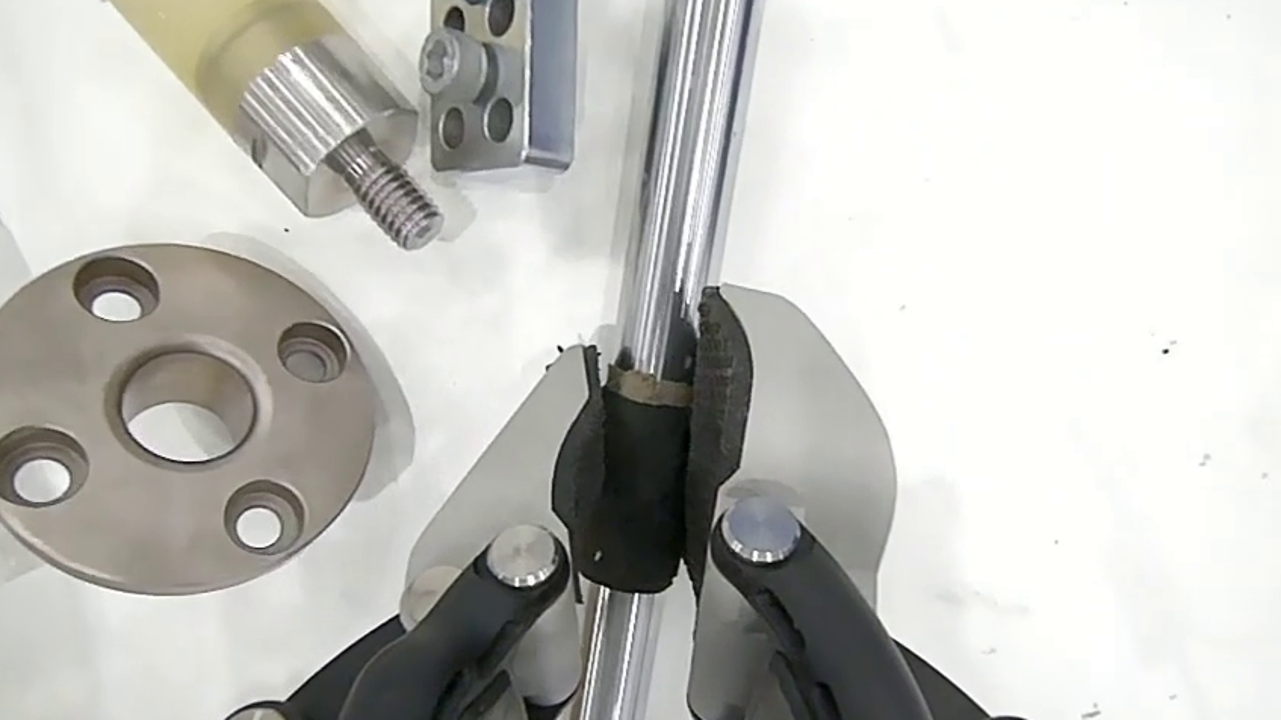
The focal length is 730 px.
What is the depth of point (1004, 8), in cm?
11.6
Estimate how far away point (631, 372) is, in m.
0.12
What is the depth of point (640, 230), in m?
0.12
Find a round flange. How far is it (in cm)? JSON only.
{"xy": [115, 342], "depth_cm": 11.5}
